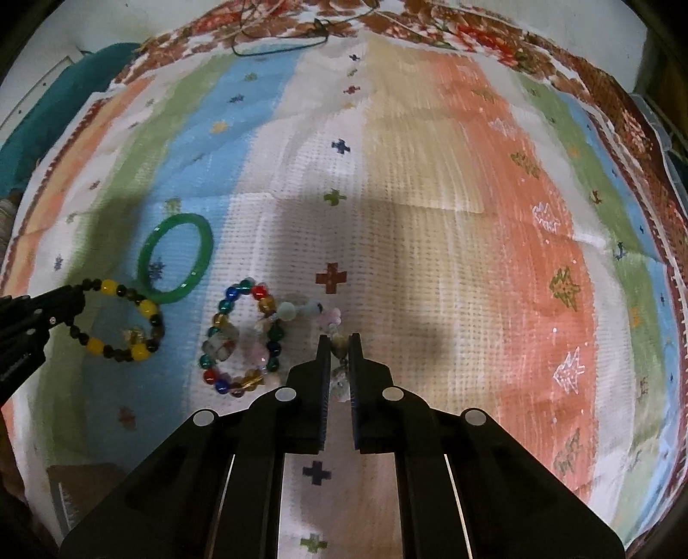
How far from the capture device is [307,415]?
0.236ft

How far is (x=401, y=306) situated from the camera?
0.505 feet

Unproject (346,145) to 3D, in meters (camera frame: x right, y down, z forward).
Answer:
(0.002, -0.113, 0.202)

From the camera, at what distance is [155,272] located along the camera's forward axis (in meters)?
0.167

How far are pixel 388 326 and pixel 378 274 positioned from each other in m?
0.032

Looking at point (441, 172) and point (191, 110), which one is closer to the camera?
point (441, 172)

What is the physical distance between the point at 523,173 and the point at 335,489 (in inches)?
11.86

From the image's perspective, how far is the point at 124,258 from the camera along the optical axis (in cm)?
17.3

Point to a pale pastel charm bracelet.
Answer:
(301, 310)

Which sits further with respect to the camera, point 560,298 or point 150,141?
point 150,141

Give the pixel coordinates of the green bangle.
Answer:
(176, 257)

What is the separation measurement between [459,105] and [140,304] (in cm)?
38.0

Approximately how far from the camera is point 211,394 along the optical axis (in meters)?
0.136

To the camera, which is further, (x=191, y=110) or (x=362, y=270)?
(x=191, y=110)

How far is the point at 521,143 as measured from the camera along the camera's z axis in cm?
22.4

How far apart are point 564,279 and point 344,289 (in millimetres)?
182

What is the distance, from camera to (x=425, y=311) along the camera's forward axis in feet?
0.502

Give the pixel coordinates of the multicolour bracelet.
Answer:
(222, 320)

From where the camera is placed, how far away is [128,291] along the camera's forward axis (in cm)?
16.0

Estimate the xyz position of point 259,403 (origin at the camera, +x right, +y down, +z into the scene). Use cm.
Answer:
(-2.6, 3.8, 7.2)
